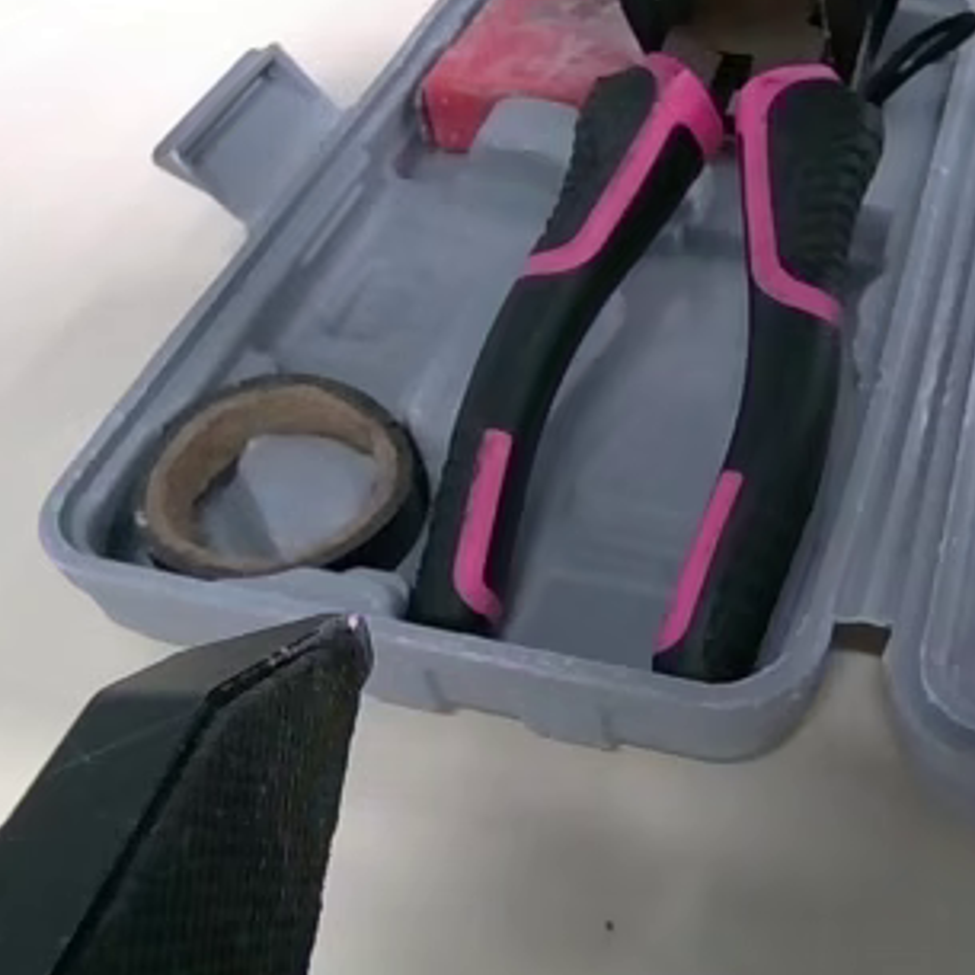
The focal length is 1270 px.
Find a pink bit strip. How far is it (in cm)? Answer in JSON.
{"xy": [682, 107], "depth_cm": 20.1}
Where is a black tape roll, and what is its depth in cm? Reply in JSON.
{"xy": [199, 452], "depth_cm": 20.8}
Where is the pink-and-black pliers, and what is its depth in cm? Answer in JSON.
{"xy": [759, 1], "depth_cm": 20.7}
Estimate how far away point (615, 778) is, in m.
0.177
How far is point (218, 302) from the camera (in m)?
0.225
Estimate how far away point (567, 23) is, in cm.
27.4
